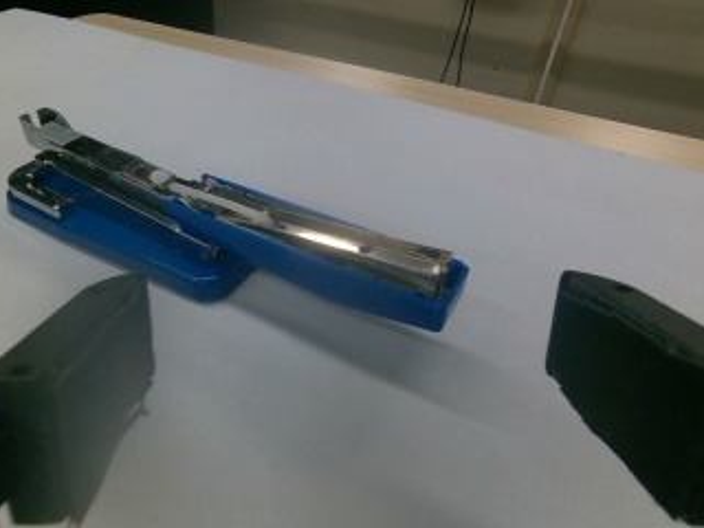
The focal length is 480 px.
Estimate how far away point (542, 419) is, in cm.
15.1
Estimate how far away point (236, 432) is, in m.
0.147
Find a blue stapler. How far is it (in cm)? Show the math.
Pixel: (190, 232)
Edge pixels: (207, 299), (246, 189)
Size in pixels = √((246 - 207)² + (299 - 189)²) = 117 px
Physical size ≈ 4.5 cm
Distance = focal length × physical size / size in pixels = 480 × 4.5 / 117 = 18.5 cm
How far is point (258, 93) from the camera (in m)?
0.344
